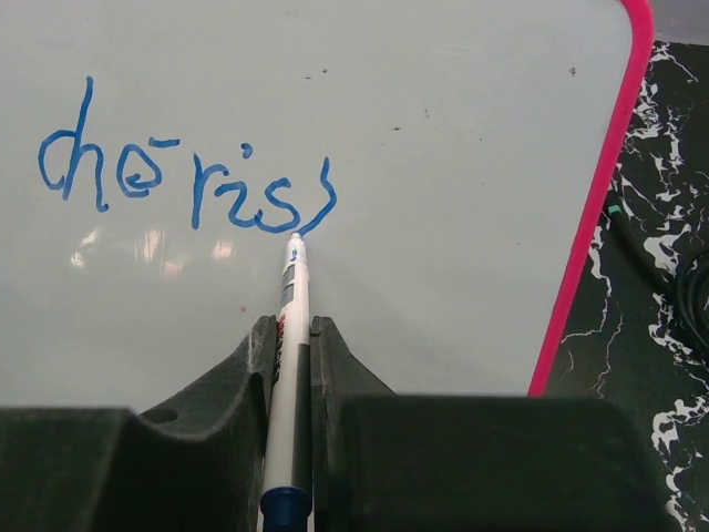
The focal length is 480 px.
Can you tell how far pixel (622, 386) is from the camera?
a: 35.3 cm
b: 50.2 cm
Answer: a
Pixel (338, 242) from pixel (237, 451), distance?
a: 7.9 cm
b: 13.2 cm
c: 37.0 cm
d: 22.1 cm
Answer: b
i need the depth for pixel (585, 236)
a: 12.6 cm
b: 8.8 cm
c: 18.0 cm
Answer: c
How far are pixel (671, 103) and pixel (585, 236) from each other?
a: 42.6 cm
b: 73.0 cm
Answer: a
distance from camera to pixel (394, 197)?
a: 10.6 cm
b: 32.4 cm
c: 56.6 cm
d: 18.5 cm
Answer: d
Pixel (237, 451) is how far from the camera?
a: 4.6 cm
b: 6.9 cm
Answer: b
